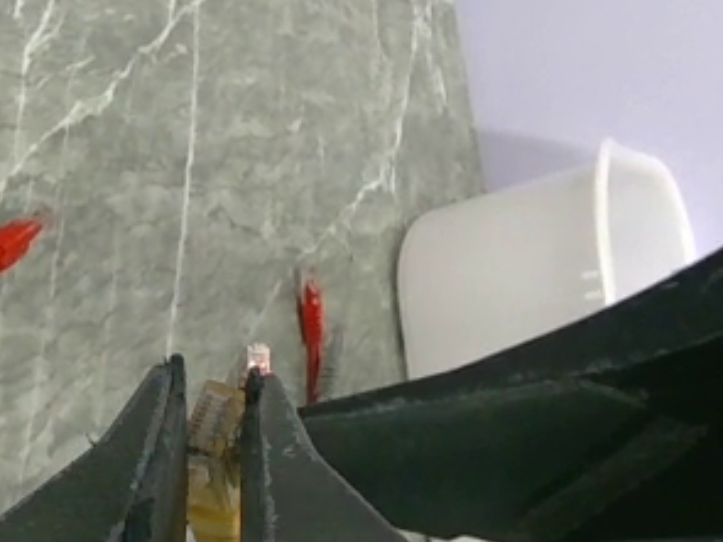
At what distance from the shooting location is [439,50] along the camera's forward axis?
0.784 meters

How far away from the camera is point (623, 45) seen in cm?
80.0

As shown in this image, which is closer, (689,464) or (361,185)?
(689,464)

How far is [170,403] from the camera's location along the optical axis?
0.123 meters

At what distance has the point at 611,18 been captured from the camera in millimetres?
803

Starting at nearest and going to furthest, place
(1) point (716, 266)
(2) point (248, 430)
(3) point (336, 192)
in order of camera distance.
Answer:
(2) point (248, 430) → (1) point (716, 266) → (3) point (336, 192)

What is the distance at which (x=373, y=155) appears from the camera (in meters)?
0.649

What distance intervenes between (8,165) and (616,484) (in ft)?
0.882

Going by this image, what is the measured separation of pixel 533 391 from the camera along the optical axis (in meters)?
0.165

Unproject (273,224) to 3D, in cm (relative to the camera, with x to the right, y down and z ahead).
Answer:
(-4.9, -2.6, 52.6)

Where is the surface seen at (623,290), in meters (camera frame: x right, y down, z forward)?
(0.204, 0.016, 0.779)

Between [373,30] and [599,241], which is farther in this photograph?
[373,30]

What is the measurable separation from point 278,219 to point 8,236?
8.08 inches

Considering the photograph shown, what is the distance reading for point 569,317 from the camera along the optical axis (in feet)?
1.832

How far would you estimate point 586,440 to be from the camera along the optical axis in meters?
0.174

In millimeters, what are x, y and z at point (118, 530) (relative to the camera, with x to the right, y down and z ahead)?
(-21, 23, 83)

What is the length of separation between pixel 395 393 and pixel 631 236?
62.4 centimetres

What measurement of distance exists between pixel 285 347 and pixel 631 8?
454 millimetres

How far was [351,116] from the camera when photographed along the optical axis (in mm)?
628

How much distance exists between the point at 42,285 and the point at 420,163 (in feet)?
1.285

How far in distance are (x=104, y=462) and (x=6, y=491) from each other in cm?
26.7

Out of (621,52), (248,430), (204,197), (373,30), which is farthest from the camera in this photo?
(621,52)
